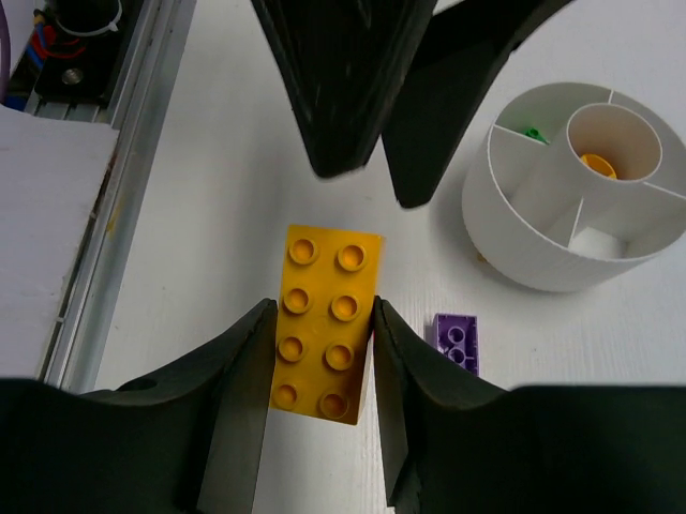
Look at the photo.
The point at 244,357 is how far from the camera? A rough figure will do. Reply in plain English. That's 10 cm.
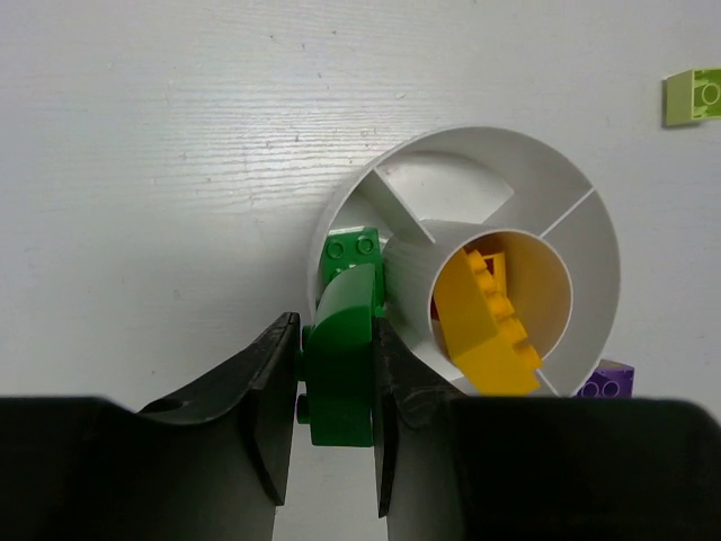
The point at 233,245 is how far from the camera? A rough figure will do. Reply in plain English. That's 27 cm.
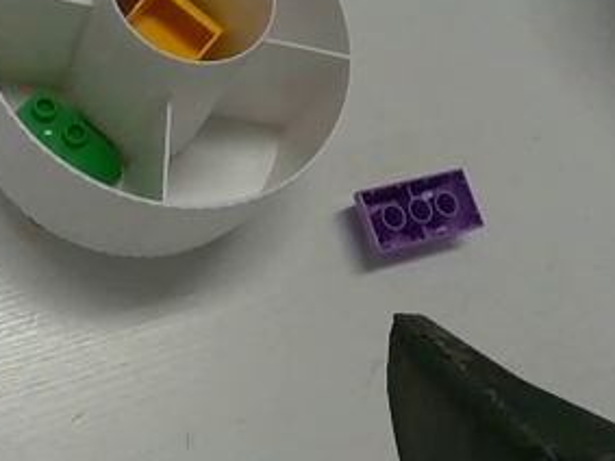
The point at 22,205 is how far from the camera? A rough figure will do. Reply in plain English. That's 33 cm.
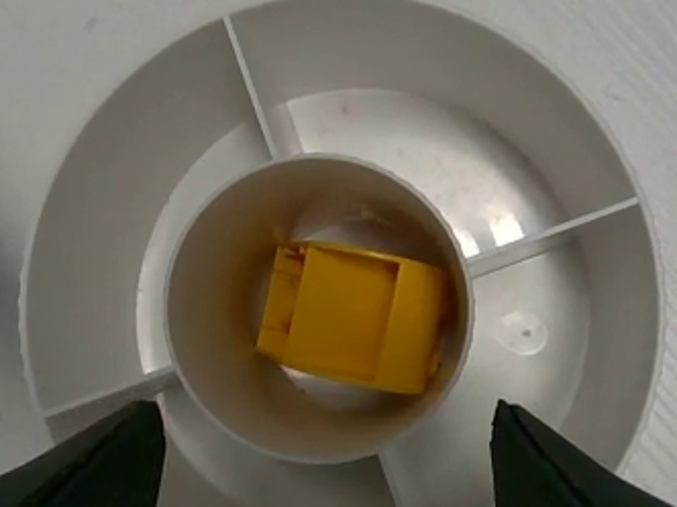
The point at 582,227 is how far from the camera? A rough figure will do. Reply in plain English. That's 19 cm.
